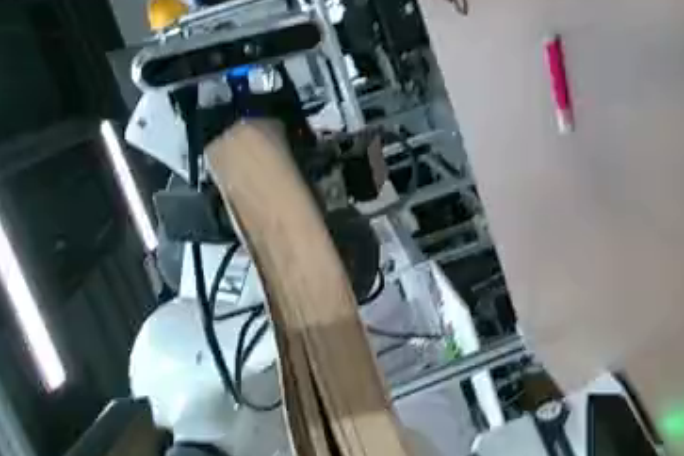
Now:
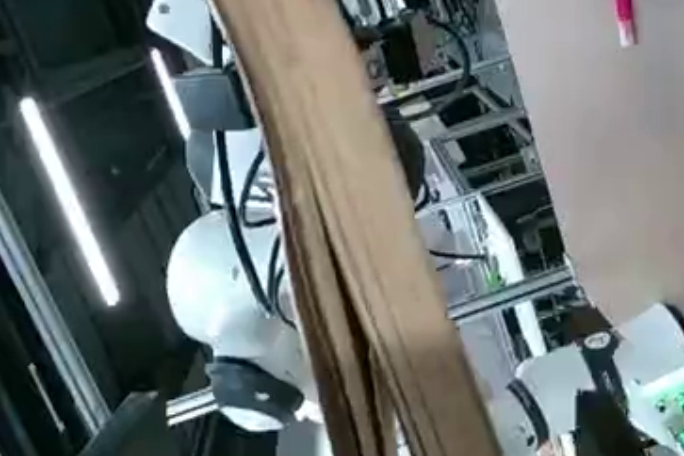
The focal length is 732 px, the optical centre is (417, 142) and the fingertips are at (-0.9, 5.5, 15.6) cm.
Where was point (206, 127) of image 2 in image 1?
[183, 238]
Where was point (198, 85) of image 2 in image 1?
[177, 205]
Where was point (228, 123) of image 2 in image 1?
[205, 237]
